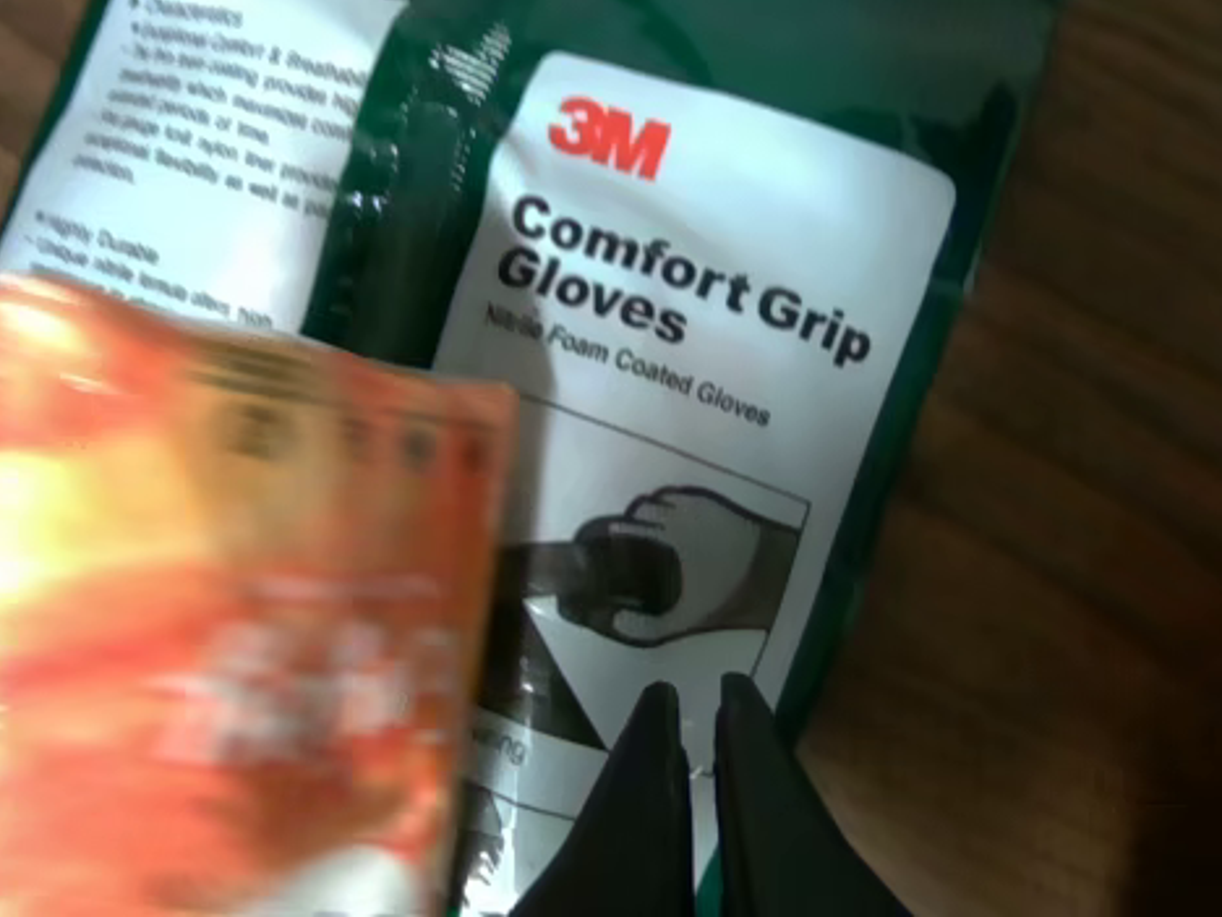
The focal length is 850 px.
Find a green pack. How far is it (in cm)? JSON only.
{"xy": [672, 173], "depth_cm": 11.3}
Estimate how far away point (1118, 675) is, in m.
0.12
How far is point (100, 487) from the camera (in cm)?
7.3
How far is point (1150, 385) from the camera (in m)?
0.12
